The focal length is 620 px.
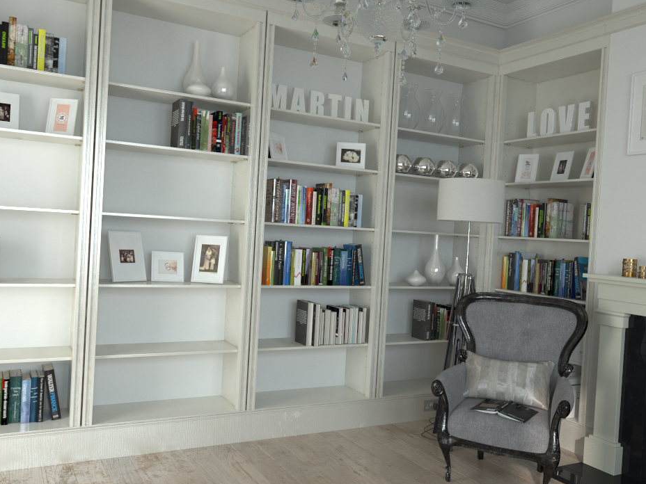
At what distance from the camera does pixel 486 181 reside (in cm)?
386

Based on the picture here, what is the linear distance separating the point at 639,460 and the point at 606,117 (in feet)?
6.83

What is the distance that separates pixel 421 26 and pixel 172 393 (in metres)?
2.89

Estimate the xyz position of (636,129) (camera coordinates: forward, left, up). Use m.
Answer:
(3.70, -1.89, 0.68)

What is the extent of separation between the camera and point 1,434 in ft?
10.7

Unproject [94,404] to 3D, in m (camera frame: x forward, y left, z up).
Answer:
(3.83, 1.41, -1.00)

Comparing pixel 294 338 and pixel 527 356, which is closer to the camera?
pixel 527 356

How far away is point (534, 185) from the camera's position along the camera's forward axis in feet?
15.1

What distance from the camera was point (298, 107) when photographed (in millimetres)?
4153

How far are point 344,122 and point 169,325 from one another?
179 cm

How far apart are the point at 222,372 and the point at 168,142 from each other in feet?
5.17

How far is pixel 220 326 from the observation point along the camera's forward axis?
165 inches

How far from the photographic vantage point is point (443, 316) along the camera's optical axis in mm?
4680

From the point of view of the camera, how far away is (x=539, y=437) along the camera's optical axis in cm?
317

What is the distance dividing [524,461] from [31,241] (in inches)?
128

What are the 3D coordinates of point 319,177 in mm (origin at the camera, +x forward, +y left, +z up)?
(4499, 23, 469)

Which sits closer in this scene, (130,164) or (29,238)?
(29,238)

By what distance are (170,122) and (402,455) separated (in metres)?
2.55

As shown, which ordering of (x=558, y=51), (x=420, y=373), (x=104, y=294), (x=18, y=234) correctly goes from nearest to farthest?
1. (x=18, y=234)
2. (x=104, y=294)
3. (x=558, y=51)
4. (x=420, y=373)

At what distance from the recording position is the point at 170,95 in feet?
12.1

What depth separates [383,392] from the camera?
4506mm

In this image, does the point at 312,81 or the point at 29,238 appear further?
the point at 312,81

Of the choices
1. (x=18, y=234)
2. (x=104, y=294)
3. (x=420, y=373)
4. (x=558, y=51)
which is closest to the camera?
(x=18, y=234)
